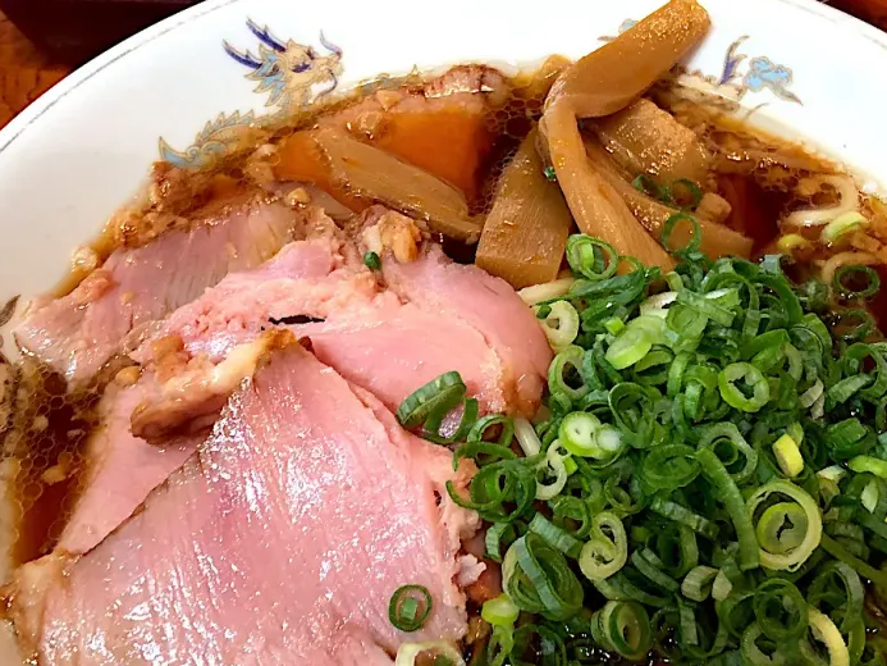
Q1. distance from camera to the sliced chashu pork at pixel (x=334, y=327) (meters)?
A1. Roughly 0.234 m.

